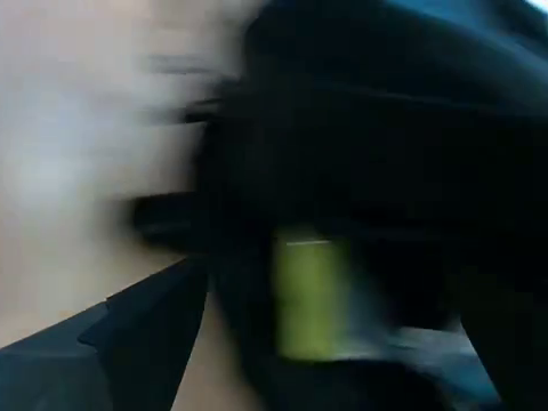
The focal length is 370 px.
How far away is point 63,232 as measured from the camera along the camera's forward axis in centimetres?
19.3

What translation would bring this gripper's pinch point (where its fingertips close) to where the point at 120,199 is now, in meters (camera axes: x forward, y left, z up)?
(0.103, 0.103, 0.022)

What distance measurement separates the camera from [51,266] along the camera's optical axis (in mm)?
183

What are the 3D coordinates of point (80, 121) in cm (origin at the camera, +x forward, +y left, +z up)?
(23.2, 11.8, 5.1)

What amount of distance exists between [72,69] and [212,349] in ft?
0.68

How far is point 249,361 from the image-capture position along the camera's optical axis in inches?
7.02

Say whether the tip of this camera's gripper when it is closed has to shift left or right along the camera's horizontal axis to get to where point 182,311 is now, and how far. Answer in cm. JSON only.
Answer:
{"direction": "left", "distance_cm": 3.9}

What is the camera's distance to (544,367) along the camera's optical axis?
0.07 metres

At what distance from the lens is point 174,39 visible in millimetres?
297

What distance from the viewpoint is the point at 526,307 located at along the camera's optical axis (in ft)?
0.23

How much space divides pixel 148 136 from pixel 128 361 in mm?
195

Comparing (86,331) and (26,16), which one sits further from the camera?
(26,16)

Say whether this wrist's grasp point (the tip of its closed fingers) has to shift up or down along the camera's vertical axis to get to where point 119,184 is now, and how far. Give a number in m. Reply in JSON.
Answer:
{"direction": "up", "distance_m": 0.031}

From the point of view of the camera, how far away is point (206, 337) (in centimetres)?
18.2

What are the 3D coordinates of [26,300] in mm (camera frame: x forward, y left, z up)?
(172, 111, -43)

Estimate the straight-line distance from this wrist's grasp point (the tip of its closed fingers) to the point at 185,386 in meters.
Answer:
0.10

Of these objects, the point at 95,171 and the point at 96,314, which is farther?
the point at 95,171

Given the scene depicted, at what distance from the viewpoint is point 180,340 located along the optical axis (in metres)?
0.09

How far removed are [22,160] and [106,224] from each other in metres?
0.06

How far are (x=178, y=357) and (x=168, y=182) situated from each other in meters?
0.15

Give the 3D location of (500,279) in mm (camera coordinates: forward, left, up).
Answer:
(80, -51, -17)

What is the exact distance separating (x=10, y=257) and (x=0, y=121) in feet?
0.28

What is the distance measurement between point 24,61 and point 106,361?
0.26 metres

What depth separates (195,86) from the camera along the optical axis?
276 mm

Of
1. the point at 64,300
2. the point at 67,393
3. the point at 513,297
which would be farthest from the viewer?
the point at 64,300

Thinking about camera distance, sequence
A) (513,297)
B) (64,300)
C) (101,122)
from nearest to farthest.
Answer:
(513,297) → (64,300) → (101,122)
